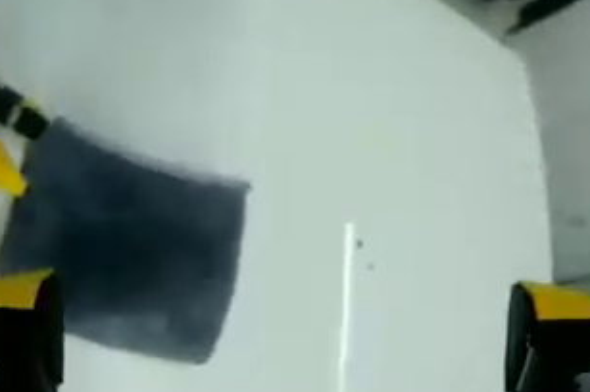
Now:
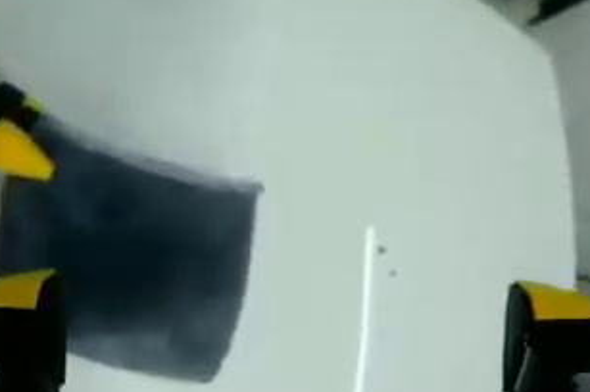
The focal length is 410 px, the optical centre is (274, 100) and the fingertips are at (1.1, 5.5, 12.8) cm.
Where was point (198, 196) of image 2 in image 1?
[190, 192]
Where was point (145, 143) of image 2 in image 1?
[138, 140]
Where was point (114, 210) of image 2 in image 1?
[113, 206]
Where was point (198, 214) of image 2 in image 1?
[190, 210]
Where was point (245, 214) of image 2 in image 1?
[234, 211]
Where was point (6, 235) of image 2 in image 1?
[18, 227]
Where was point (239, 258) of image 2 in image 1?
[230, 251]
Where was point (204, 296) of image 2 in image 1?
[201, 279]
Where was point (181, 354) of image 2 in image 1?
[179, 336]
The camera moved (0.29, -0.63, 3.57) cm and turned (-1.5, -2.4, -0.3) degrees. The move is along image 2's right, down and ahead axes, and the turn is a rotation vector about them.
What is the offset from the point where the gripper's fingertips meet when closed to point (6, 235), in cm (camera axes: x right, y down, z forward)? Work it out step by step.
Match in image 1: (18, 227)
Lens distortion: too large to triangulate
Depth: about 24.8 cm
Right of the camera: about -20.2 cm
Down from the camera: about 10.1 cm
Offset = (right, down, depth) - fingertips = (-20.2, 10.1, 24.8) - (1.1, 5.5, 12.8) = (-21.3, 4.6, 12.0) cm
Is that point where the fingertips would close? no
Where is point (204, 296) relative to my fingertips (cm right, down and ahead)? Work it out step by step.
Match in image 1: (201, 279)
Lens distortion: too large to triangulate
Depth: about 29.9 cm
Right of the camera: about -5.6 cm
Down from the camera: about 15.8 cm
Offset = (right, down, depth) - fingertips = (-5.6, 15.8, 29.9) - (1.1, 5.5, 12.8) = (-6.7, 10.3, 17.1) cm
Is that point where the fingertips would close? no
